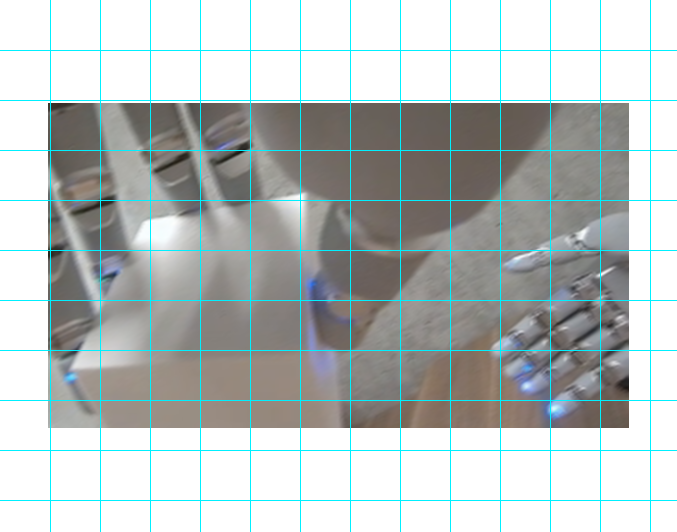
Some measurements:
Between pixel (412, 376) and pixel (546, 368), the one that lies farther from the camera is pixel (412, 376).
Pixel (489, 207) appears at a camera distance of 94.1 cm.
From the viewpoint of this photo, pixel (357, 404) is 119.0 cm away.
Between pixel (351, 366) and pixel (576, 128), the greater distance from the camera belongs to pixel (351, 366).
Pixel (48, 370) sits 175.7 cm from the camera.
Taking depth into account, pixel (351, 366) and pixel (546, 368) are 68.7 cm apart.
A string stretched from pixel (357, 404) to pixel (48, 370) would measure 146.3 cm.
